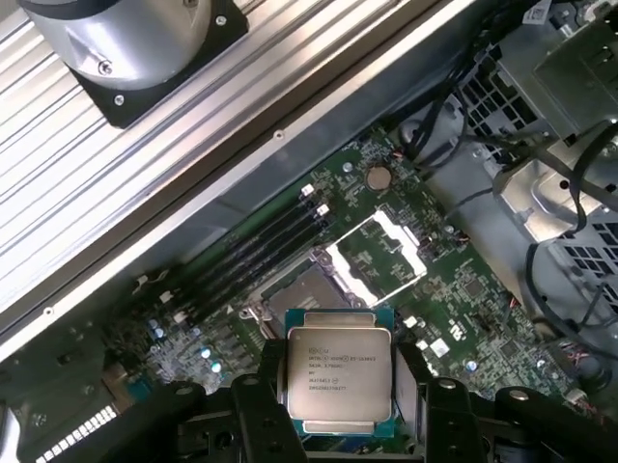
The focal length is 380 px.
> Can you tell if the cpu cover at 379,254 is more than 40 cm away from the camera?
No
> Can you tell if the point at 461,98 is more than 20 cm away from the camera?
Yes
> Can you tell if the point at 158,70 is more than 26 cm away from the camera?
Yes
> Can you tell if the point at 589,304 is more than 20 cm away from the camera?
Yes
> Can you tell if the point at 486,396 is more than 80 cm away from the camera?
No
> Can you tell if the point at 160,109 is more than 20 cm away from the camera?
Yes
